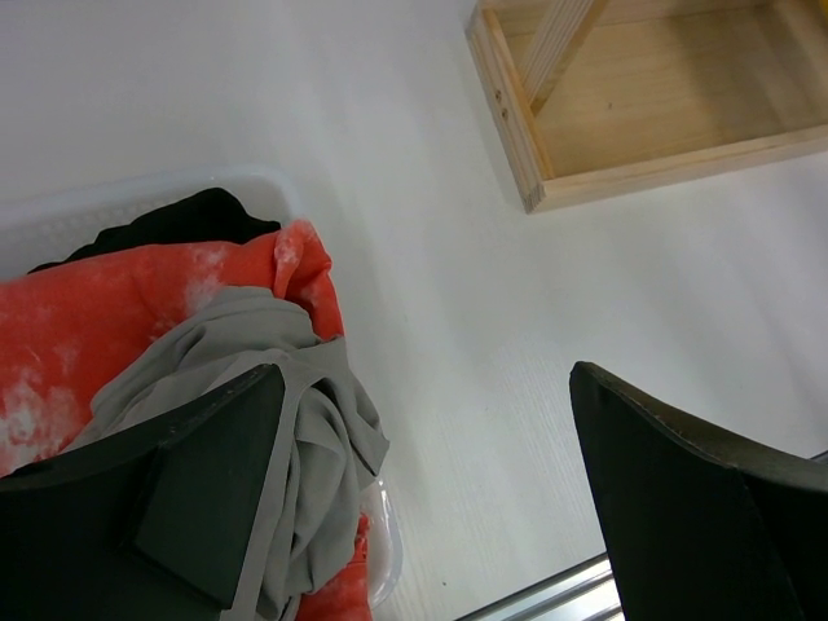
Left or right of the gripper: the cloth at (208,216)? left
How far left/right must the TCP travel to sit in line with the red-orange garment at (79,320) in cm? 22.1 to the left
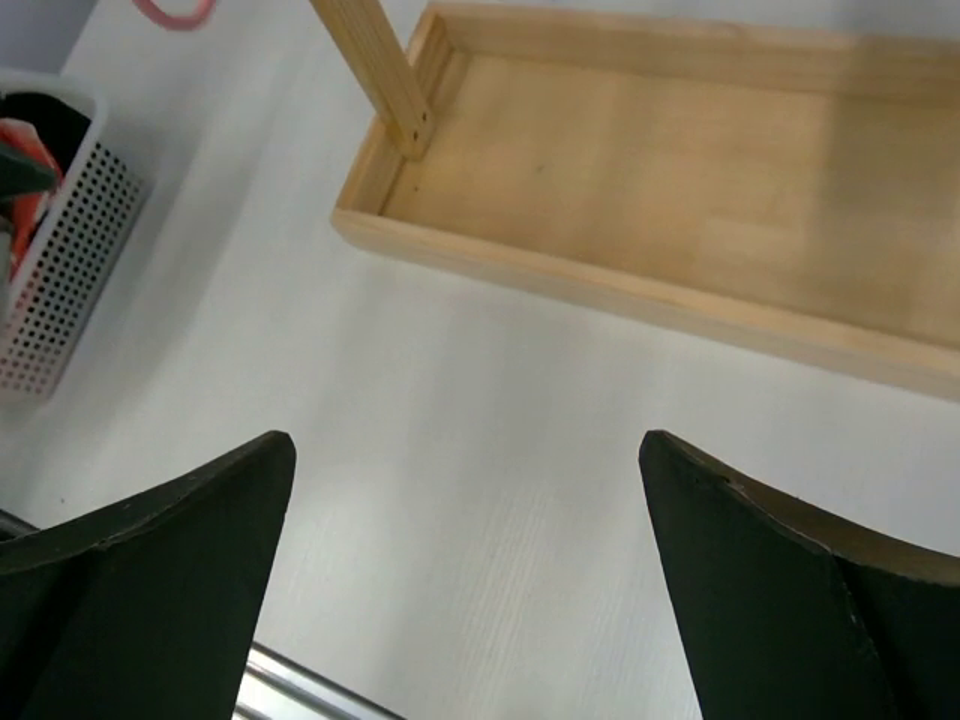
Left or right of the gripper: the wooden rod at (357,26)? left
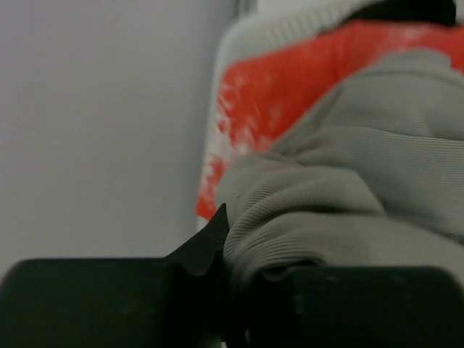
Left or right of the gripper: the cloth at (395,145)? right
